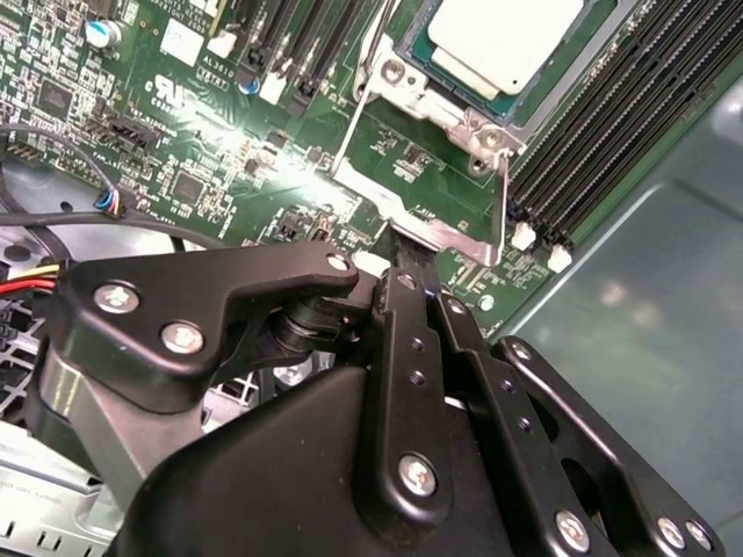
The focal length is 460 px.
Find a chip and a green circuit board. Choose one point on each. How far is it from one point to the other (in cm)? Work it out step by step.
Chip: at (55, 99), depth ~ 17.9 cm
Green circuit board: at (236, 173), depth ~ 19.5 cm
Difference across the image ~ 7.2 cm
Depth difference = 19.5 - 17.9 = 1.6 cm
Straight-line distance = sqrt(difference across the image**2 + depth difference**2) = sqrt(7.2**2 + 1.6**2) = 7.4 cm
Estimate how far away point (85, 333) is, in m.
0.07
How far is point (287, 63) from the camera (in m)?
0.17
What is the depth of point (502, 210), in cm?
19.2
